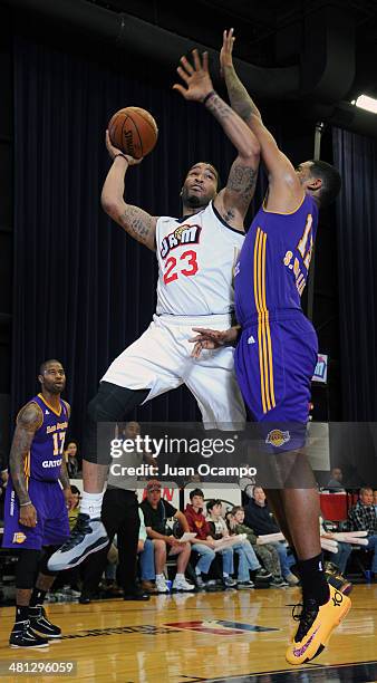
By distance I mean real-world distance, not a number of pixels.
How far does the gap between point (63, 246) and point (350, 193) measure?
5953mm

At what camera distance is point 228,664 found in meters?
5.04

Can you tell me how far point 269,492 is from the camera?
3.60 metres

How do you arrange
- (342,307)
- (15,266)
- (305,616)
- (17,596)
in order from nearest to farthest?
(305,616), (17,596), (15,266), (342,307)

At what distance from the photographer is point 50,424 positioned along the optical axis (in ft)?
20.3

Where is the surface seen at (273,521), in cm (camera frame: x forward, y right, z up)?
(1004, 100, -211)

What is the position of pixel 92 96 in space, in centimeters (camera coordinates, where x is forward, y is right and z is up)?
(1250, -141, 357)

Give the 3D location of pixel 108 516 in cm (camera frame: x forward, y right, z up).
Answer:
(793, -74, -162)

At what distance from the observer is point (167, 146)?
43.4 feet

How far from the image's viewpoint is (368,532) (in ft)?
35.7

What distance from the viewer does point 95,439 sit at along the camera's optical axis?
369 centimetres

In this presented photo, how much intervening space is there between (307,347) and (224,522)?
6519 millimetres

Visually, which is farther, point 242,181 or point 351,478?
point 351,478

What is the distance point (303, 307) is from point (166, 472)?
5571 mm

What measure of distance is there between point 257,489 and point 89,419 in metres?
6.70

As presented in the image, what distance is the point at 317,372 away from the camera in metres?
14.1

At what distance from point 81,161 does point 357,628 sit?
25.7 feet

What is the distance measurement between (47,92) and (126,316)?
3323 millimetres

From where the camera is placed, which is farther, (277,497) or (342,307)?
(342,307)

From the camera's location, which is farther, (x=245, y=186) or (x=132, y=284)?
(x=132, y=284)

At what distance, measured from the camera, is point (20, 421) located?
19.9 ft

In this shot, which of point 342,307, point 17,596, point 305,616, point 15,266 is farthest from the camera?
point 342,307

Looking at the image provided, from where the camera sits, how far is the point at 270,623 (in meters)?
6.84
